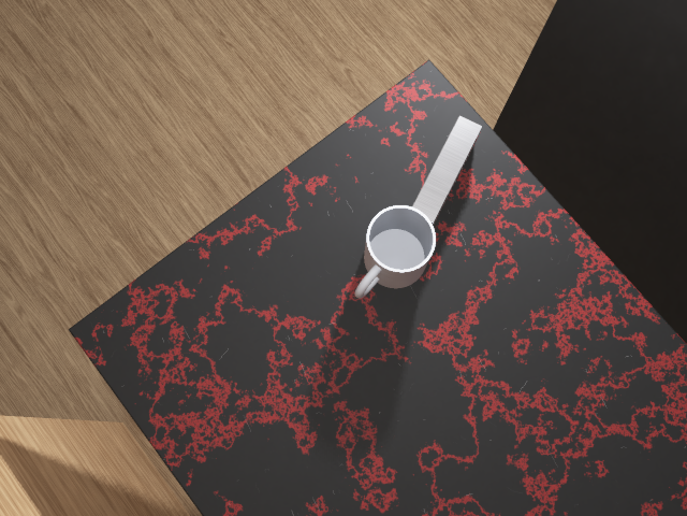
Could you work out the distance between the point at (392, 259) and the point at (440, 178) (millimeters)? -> 112
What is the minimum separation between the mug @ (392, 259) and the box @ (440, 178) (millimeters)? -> 4
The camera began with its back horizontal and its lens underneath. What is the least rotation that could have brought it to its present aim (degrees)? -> 13
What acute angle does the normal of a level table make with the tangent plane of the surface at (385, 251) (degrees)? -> 90
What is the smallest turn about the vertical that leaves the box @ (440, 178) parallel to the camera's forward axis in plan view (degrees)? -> 27
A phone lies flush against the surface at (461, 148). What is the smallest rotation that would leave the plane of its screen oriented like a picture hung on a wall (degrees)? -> 90
